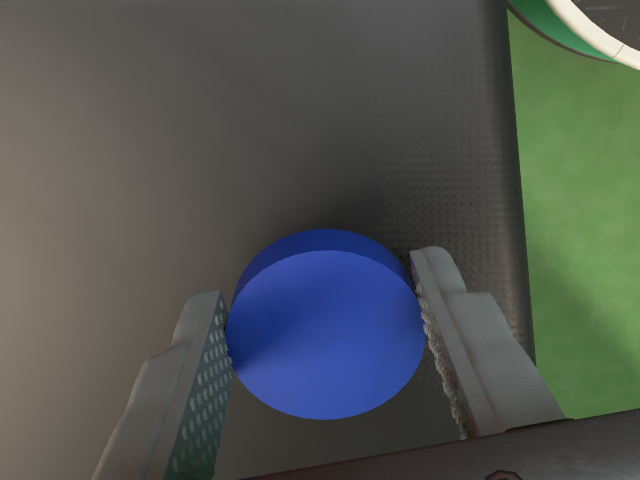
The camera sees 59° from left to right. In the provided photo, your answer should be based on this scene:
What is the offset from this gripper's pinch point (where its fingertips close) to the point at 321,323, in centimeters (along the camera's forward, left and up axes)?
(-1.3, 0.0, -0.5)

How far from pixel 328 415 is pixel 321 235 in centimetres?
5.3

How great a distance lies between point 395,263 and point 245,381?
5.3cm

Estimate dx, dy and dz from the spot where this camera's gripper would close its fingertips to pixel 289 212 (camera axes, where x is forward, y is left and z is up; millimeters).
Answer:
(9, 10, 26)

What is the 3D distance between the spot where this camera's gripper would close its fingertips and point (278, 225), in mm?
27

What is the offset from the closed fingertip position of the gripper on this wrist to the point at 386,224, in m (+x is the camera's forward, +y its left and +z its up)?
(0.011, -0.020, 0.022)

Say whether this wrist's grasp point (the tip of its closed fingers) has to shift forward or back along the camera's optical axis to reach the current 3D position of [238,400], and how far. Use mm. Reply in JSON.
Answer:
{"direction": "forward", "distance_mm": 36}

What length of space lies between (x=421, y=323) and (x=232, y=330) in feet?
0.166

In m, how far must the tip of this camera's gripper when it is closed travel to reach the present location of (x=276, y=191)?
0.035

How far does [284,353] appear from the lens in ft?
0.507

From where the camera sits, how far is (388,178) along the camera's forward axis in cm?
16.9

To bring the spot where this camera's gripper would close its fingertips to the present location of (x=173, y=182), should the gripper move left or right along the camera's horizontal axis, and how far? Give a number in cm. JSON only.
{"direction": "left", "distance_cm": 4.4}

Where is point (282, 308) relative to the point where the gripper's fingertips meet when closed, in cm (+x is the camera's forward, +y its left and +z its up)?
(-1.5, 1.0, -0.1)

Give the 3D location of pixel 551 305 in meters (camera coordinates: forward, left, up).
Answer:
(1.078, -0.440, -0.124)

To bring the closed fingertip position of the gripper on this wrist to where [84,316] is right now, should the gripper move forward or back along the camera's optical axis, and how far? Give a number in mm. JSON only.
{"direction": "forward", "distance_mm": 20}

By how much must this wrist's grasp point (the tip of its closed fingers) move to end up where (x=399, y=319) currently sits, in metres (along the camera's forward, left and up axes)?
(-0.013, -0.021, -0.004)

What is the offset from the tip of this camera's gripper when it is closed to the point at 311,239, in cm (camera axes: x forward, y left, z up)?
(-1.5, 0.2, 1.7)

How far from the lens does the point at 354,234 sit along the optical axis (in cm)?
15.5

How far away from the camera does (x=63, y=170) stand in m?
0.165

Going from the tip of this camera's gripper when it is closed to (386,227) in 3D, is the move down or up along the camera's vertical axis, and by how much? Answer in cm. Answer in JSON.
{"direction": "up", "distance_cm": 2.1}
